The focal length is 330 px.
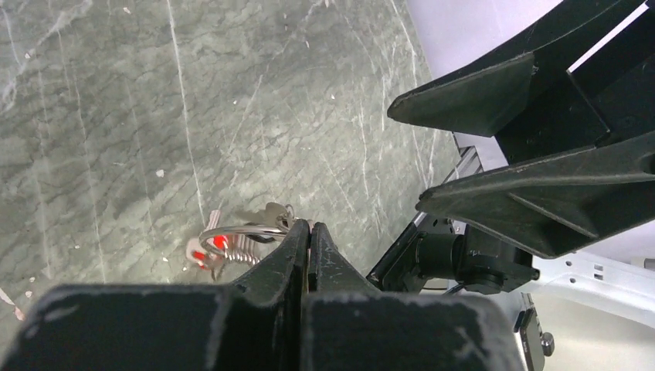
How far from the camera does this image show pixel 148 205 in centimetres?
25.7

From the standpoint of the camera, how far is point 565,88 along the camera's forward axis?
0.167 meters

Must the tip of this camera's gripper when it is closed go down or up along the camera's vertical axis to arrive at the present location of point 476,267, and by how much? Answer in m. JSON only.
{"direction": "down", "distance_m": 0.074}

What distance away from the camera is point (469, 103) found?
0.569 feet

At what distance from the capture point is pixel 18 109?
212 mm

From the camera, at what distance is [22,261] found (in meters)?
0.206

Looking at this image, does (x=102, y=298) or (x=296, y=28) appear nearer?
(x=102, y=298)

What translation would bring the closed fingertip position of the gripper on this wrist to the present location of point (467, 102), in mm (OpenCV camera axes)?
(79, -61, 22)

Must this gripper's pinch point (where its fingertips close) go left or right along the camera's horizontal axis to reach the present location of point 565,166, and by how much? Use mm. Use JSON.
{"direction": "right", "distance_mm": 95}

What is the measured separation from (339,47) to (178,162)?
0.259 meters

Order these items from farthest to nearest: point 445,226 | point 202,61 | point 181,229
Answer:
1. point 445,226
2. point 202,61
3. point 181,229

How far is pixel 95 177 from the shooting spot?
0.235 m

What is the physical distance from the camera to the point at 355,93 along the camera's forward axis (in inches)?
17.25

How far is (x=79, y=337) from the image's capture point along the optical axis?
0.102ft

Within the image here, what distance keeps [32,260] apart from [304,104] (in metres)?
0.271

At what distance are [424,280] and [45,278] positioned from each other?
42.6 cm

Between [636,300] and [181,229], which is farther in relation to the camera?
[636,300]

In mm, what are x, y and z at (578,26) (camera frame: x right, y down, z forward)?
(111, -71, 146)

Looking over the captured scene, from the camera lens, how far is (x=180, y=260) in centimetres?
26.9

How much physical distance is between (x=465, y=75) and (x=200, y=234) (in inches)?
9.14

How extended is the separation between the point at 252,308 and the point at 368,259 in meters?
0.394

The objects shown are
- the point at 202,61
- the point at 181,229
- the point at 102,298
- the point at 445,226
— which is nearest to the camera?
the point at 102,298

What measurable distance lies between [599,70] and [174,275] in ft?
0.986

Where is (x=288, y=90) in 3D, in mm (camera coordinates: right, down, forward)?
(-42, -106, 362)

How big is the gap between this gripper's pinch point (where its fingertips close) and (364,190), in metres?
0.285

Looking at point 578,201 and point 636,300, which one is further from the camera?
point 636,300

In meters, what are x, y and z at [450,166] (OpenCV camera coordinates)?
(0.221, -0.038, 0.595)
